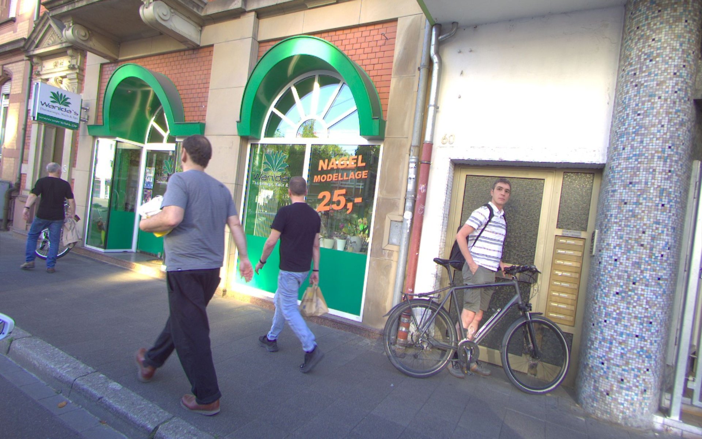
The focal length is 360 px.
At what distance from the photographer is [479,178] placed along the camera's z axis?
4.24m

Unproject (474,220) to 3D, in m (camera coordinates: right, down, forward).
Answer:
(1.25, -0.09, 3.69)

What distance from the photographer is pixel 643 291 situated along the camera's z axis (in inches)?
118

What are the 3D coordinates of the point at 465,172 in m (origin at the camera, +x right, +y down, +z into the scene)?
(1.36, -0.66, 4.36)

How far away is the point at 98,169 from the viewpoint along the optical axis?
7654mm

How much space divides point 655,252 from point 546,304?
3.84 feet

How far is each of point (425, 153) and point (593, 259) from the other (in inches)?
80.1

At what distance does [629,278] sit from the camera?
3060 mm

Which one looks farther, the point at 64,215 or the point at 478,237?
the point at 64,215

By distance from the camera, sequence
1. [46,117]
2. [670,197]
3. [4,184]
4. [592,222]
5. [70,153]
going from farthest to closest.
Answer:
1. [4,184]
2. [70,153]
3. [46,117]
4. [592,222]
5. [670,197]

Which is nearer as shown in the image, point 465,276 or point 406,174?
point 465,276

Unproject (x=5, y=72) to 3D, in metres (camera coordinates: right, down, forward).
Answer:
(-9.75, -4.25, 10.14)

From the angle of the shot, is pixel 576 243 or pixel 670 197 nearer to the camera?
pixel 670 197

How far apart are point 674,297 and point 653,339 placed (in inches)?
19.1

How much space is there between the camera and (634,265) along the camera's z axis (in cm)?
302

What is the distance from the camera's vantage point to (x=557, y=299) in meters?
3.88

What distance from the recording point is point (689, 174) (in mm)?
3100

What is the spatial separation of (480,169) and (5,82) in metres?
13.8

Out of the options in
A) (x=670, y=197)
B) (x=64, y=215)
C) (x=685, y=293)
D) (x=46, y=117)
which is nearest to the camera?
(x=670, y=197)

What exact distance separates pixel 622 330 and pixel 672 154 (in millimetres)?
1445

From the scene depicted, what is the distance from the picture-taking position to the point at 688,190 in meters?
3.09

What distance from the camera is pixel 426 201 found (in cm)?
420

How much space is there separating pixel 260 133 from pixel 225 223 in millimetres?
3202
